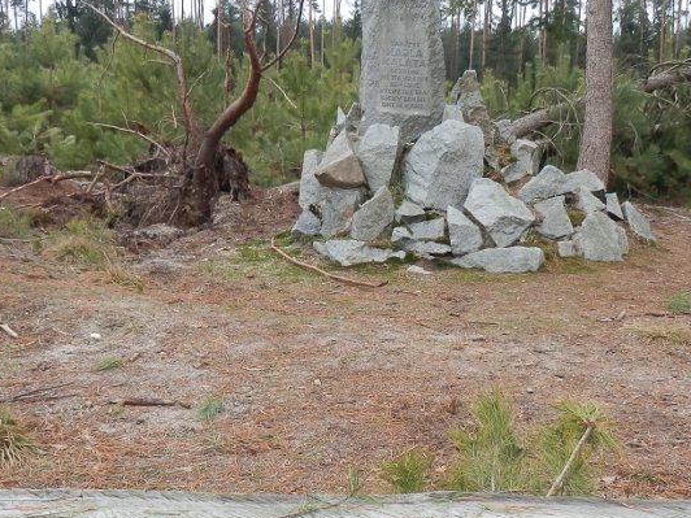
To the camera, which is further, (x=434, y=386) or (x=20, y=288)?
(x=20, y=288)

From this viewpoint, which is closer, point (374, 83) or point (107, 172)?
point (374, 83)

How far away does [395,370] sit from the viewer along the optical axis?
411cm

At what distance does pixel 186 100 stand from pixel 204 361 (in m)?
5.62

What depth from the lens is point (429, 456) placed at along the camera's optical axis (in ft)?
7.38

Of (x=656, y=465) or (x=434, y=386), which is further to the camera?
(x=434, y=386)

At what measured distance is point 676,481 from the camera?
2663 mm

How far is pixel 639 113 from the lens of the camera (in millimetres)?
11824

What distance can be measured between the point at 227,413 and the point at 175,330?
5.15 feet

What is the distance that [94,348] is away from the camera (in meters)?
4.68

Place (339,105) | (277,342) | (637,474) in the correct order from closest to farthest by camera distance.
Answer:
1. (637,474)
2. (277,342)
3. (339,105)

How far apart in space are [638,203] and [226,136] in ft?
22.3

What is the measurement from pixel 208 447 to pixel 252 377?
932 mm

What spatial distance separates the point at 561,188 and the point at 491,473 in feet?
22.5

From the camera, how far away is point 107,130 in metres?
11.1

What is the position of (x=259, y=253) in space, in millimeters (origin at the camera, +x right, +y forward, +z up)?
(-900, 8073, 45)

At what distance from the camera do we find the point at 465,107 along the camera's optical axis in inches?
372

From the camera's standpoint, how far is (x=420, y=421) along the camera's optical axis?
131 inches

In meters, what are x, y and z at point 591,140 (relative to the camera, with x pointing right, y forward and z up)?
(3.48, 10.17, 1.66)

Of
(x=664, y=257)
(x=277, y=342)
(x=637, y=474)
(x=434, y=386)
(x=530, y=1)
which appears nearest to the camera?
(x=637, y=474)

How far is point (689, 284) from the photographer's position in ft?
22.1

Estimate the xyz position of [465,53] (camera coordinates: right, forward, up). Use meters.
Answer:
(5.73, 34.79, 9.62)

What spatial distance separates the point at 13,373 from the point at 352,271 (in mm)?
3778
